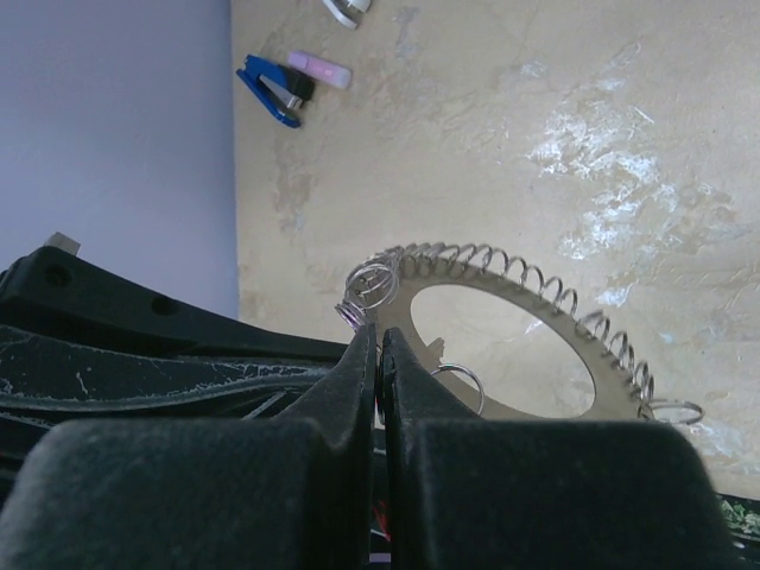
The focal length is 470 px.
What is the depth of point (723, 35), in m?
0.32
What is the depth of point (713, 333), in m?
0.33
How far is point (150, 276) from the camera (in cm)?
65.1
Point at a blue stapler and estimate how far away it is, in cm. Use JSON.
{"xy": [280, 88], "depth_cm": 61.9}
